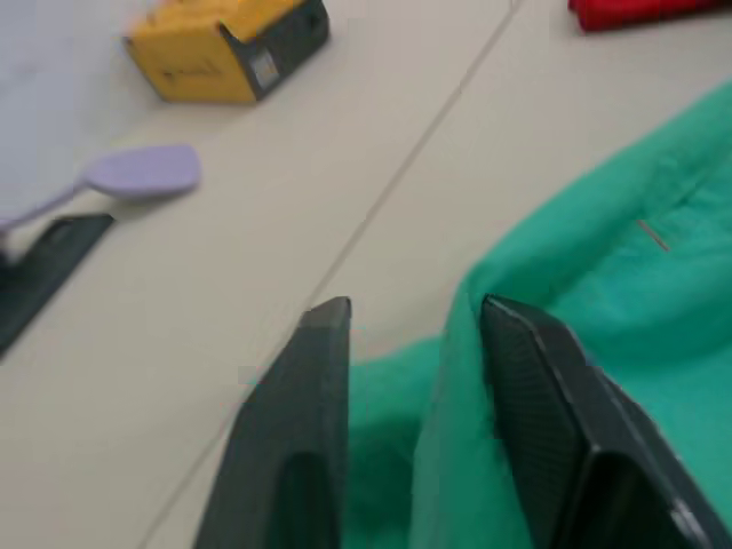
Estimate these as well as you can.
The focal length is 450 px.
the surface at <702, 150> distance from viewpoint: 11 centimetres
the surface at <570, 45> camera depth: 32 centimetres
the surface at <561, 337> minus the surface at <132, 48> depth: -41 centimetres
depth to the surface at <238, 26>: 40 centimetres
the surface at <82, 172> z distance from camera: 47 centimetres
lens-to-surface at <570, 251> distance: 10 centimetres
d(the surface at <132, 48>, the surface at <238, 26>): 16 centimetres
